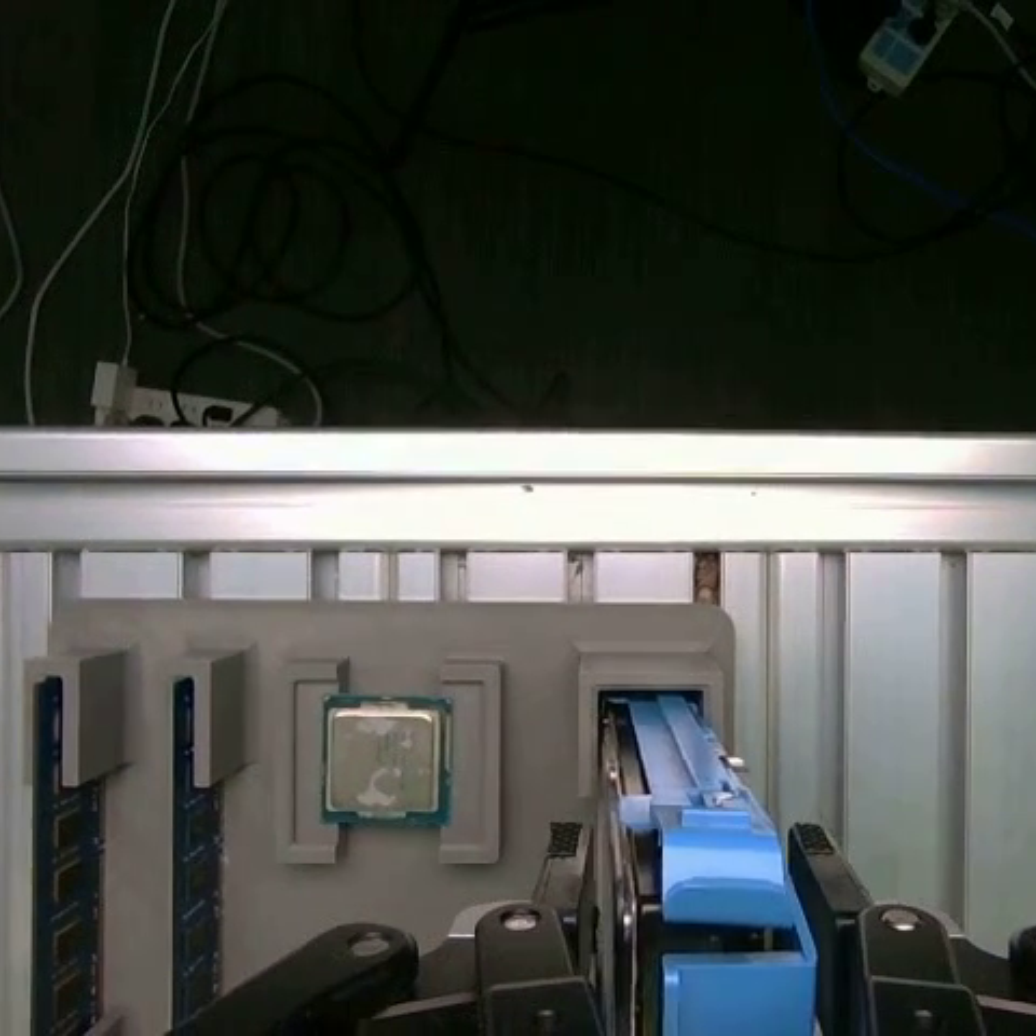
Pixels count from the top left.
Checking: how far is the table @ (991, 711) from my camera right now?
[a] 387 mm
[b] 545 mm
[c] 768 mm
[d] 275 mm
[d] 275 mm
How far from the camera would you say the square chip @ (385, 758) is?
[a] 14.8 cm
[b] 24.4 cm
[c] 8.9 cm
[b] 24.4 cm
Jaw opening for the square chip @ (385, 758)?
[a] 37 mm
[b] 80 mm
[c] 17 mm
[a] 37 mm
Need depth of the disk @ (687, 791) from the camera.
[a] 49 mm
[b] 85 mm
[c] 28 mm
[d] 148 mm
[d] 148 mm
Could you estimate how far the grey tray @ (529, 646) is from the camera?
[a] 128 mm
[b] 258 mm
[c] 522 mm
[b] 258 mm
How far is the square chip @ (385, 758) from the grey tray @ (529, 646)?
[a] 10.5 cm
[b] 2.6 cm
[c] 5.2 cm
[c] 5.2 cm
